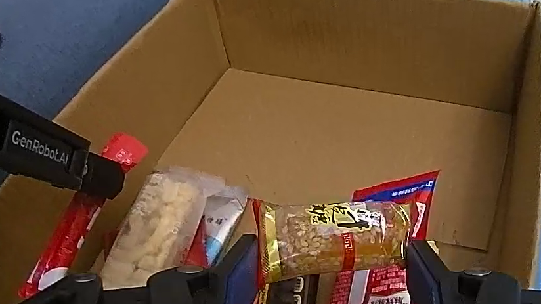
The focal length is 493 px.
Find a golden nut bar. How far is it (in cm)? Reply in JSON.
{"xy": [333, 235], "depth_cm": 14.3}
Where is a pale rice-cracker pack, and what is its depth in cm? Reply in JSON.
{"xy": [156, 225], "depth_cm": 27.9}
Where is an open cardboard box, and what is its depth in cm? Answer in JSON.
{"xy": [379, 22], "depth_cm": 36.5}
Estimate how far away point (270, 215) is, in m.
0.144
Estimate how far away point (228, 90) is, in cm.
43.5
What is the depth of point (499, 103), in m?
0.374
